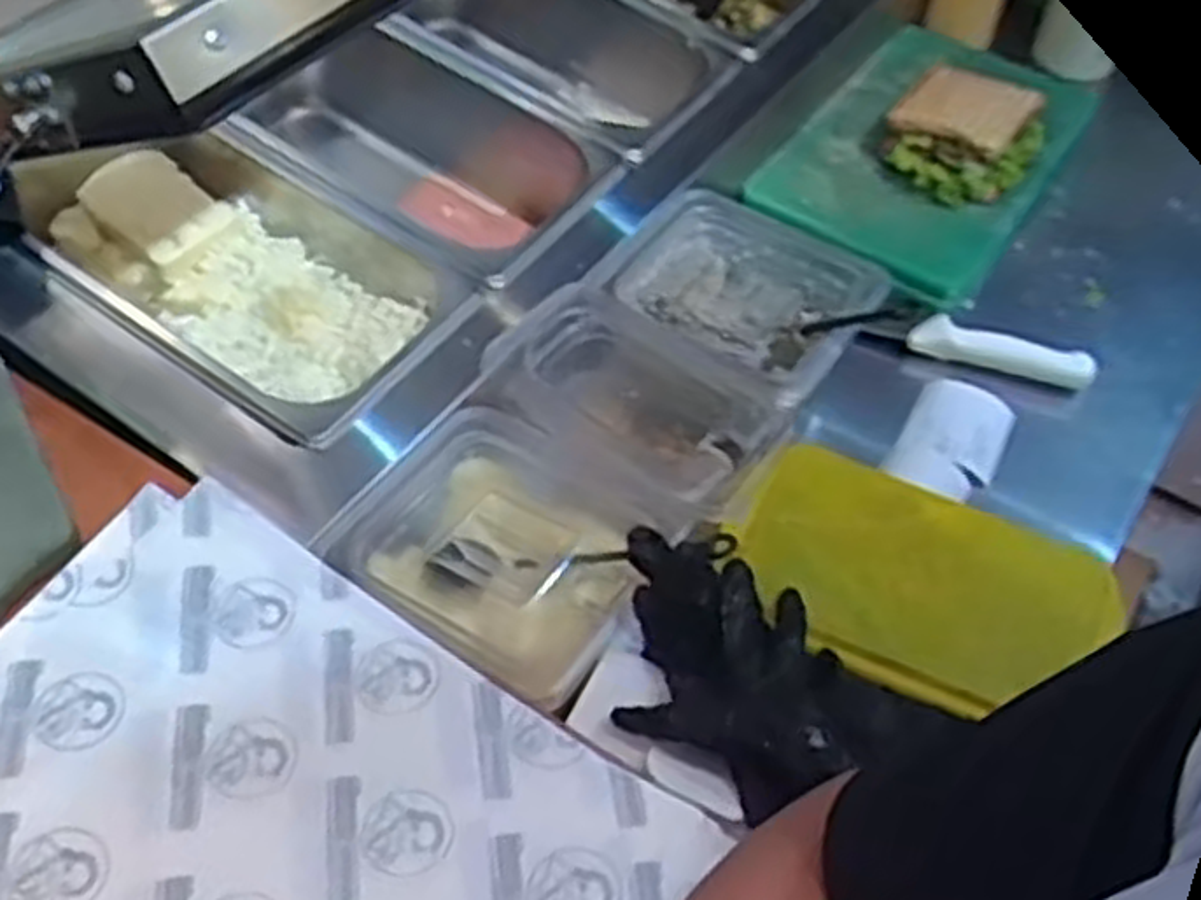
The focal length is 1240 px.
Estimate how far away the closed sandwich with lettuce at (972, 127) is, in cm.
108.5
